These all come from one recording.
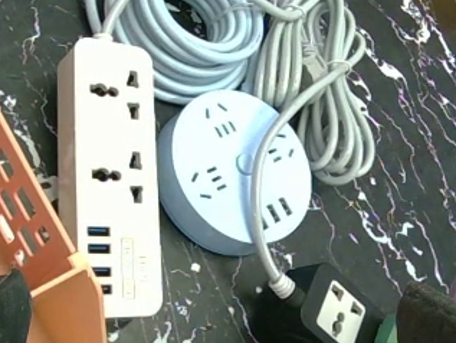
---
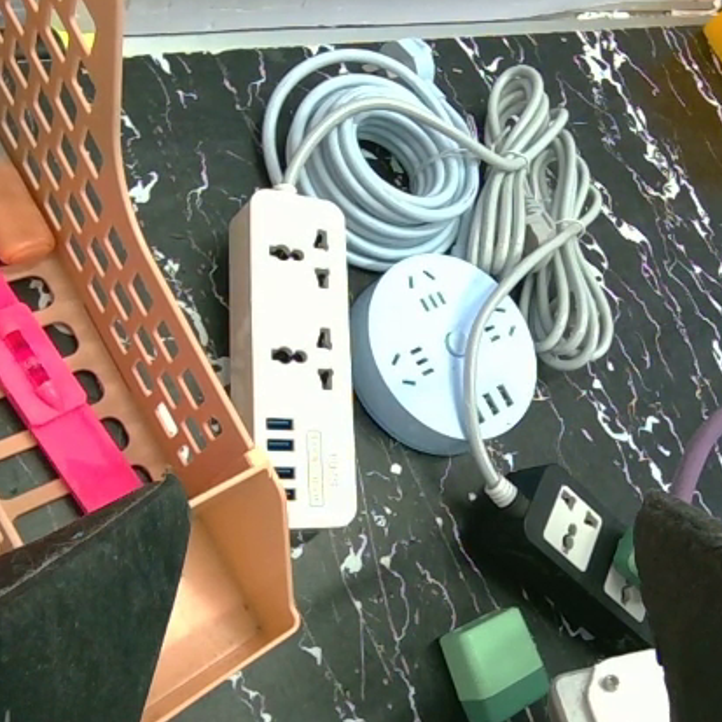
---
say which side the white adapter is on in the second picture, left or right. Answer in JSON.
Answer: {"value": "right"}
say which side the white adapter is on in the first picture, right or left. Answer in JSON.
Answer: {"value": "left"}
